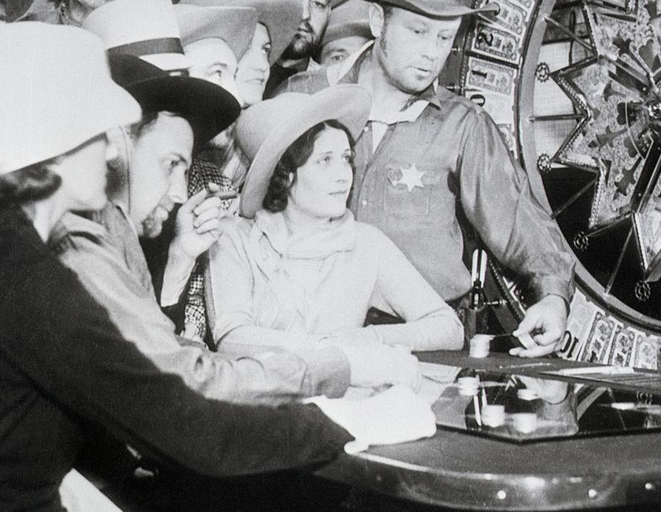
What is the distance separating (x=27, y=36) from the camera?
197 cm

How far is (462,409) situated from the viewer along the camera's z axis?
2.47 m

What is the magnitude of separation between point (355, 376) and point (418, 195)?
1102 millimetres

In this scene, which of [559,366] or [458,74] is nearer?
[559,366]

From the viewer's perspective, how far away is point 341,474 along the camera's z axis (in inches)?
83.4

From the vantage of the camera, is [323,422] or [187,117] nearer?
[323,422]

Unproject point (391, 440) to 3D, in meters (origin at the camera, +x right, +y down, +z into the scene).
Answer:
(0.10, 0.30, 2.18)

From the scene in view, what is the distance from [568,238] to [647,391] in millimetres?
1273

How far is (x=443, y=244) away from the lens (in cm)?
378

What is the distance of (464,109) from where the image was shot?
12.5ft

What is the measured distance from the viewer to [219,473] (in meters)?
1.88

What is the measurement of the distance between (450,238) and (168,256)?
0.88m

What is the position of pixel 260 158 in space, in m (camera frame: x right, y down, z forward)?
(-0.17, -0.24, 3.29)

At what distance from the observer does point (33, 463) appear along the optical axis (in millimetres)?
1831

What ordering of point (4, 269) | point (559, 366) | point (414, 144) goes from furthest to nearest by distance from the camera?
point (414, 144), point (559, 366), point (4, 269)

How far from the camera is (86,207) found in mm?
2004

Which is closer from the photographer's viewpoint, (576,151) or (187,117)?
(187,117)

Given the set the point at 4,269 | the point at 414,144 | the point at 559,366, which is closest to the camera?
the point at 4,269

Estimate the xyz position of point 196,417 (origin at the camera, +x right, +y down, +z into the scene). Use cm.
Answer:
(-19, 22, 184)

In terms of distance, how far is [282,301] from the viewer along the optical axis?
3.34 metres

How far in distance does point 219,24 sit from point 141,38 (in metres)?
0.35

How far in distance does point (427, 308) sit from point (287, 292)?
39 cm

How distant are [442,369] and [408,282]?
0.46 m
